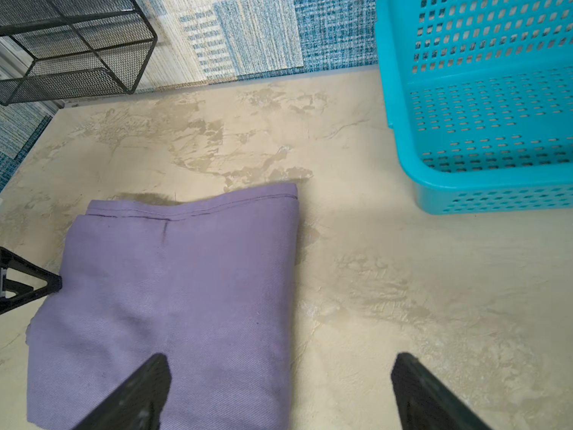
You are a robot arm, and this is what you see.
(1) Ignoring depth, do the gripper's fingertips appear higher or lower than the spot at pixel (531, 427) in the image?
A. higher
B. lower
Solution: A
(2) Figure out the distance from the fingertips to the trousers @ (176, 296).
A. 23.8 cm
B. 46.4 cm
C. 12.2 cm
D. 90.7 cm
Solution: A
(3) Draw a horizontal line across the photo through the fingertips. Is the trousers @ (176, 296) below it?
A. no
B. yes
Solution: A
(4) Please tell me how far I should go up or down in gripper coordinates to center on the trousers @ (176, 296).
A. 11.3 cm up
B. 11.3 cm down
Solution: B
